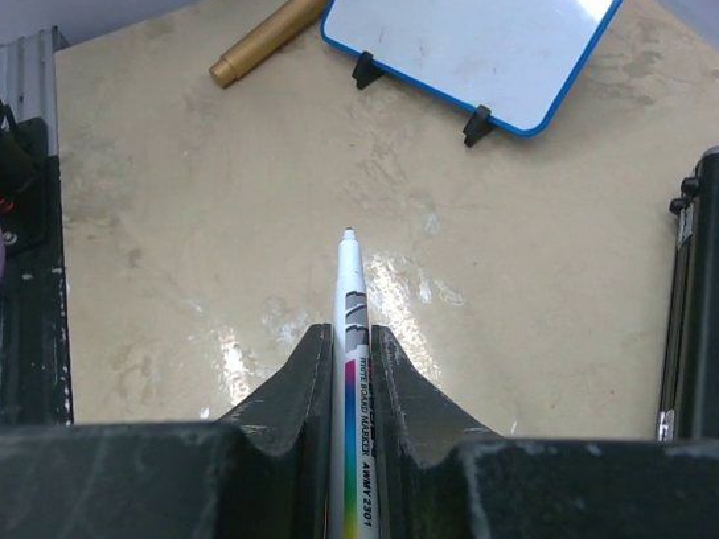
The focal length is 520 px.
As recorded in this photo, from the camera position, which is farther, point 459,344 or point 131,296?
point 131,296

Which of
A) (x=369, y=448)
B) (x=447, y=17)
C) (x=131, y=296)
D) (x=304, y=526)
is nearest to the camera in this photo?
(x=304, y=526)

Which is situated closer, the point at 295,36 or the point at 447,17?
the point at 447,17

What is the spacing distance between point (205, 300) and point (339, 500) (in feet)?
1.27

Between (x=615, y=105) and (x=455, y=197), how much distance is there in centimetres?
19.5

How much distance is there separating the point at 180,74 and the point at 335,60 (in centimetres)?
19.5

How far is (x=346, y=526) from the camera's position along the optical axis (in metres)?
0.10

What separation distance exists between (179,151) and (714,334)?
51.8cm

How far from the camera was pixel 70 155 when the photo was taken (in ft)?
1.95

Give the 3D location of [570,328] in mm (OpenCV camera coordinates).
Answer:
(164, 46, 404)

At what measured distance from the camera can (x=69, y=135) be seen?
612mm

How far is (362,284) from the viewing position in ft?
0.50

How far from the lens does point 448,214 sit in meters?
0.48

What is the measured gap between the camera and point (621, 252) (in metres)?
0.43

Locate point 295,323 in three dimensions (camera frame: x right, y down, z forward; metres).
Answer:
(-0.054, 0.045, 0.440)

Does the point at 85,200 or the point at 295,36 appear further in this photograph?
the point at 295,36

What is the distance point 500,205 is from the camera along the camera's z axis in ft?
1.55

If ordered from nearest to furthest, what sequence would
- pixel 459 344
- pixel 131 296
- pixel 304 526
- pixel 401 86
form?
pixel 304 526 < pixel 459 344 < pixel 131 296 < pixel 401 86

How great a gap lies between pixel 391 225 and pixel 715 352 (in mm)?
265

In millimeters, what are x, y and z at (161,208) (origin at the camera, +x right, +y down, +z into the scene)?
(-202, -63, 530)

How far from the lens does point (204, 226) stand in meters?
0.51

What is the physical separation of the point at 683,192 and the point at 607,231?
64 mm

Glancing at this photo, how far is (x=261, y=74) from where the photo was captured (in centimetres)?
61.9
